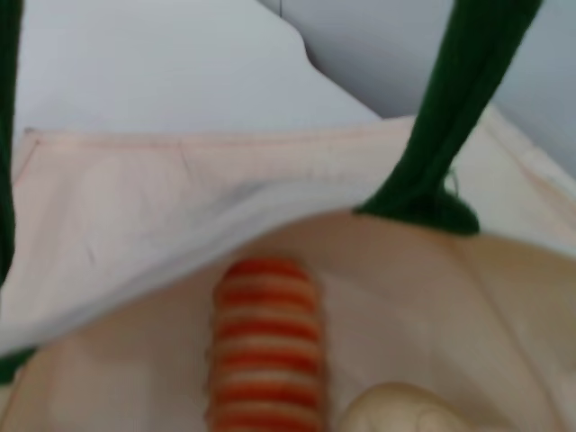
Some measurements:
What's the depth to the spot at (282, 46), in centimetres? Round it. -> Somewhere near 51 cm.
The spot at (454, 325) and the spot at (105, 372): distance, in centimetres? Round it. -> Best guess: 21 cm.
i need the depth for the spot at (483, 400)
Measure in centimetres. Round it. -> 31 cm or so.
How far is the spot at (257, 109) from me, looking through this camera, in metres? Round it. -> Depth: 0.46 m.
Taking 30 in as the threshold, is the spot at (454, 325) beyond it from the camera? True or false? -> false
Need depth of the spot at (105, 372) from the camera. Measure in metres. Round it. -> Roughly 0.31 m from the viewpoint.
